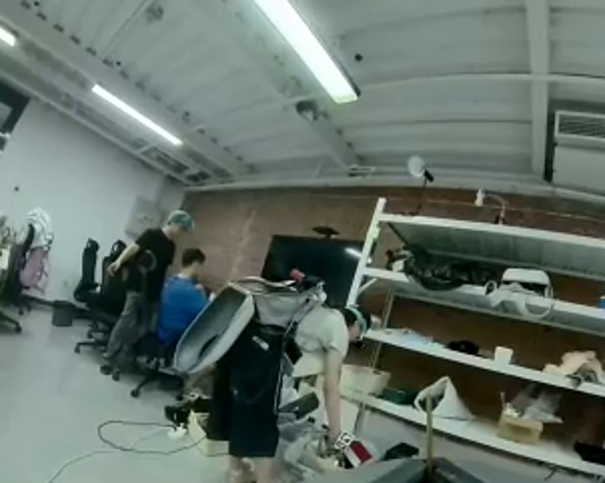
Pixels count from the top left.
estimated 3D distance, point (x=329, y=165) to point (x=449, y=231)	8.3 feet.
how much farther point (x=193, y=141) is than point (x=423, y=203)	5.9 feet.
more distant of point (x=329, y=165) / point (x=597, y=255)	Point (x=329, y=165).
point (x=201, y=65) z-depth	11.3 feet.
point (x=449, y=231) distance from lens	7.0 feet.
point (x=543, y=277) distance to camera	5.0 feet.
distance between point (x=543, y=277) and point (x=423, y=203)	5.8 feet.
